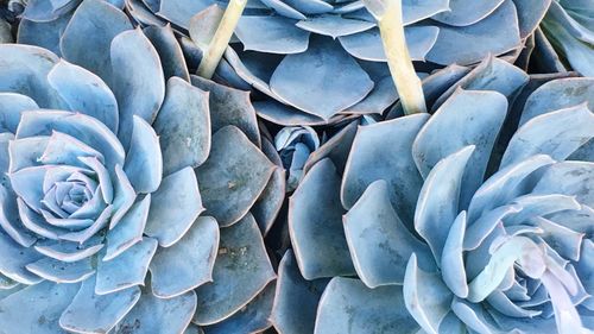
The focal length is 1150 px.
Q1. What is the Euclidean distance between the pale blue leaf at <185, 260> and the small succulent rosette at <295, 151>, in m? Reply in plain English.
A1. Estimated: 0.093 m.

